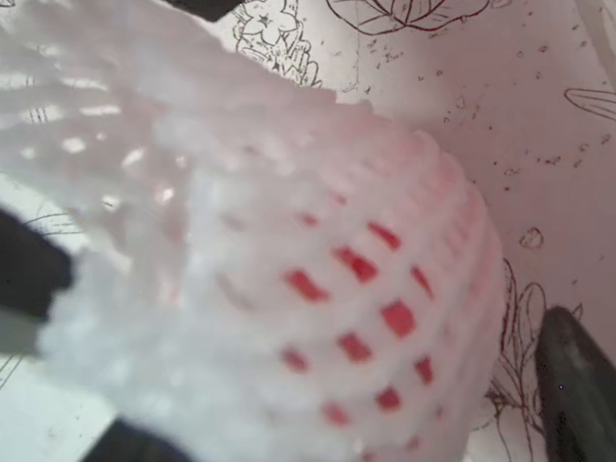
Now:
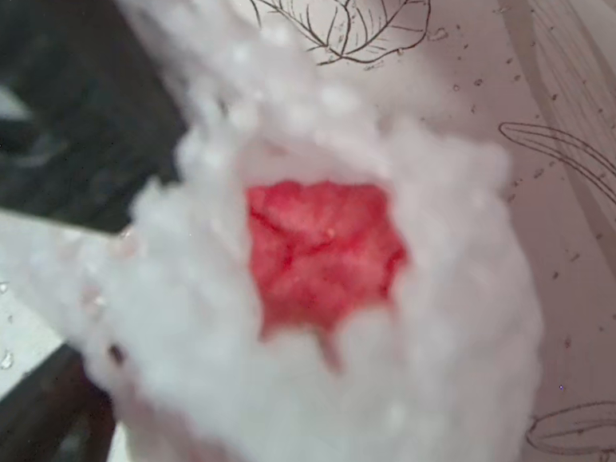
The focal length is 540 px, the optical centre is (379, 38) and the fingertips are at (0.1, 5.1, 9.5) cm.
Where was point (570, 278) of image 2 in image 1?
out of view
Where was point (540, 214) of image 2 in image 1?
[606, 179]
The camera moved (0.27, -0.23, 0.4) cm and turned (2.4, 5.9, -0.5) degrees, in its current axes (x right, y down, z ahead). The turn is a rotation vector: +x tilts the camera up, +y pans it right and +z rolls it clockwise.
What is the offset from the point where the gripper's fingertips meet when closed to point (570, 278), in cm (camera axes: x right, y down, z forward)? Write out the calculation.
Match in image 1: out of view, so can't triangulate
Depth by eye ≈ 15.3 cm
Right of the camera ≈ 5.4 cm
Down from the camera ≈ 6.4 cm
Offset = (right, down, depth) − fingertips = (5.4, 6.4, 15.3) − (0.1, 5.1, 9.5) = (5.3, 1.3, 5.8) cm
Between the fingers? no
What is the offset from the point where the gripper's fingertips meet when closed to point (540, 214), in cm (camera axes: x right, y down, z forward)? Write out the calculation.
Match in image 1: (606, 179)
Lens distortion: small, but non-square pixels can throw off triangulation
Depth by eye ≈ 16.0 cm
Right of the camera ≈ 4.8 cm
Down from the camera ≈ 4.9 cm
Offset = (right, down, depth) − fingertips = (4.8, 4.9, 16.0) − (0.1, 5.1, 9.5) = (4.7, -0.2, 6.5) cm
Between the fingers? no
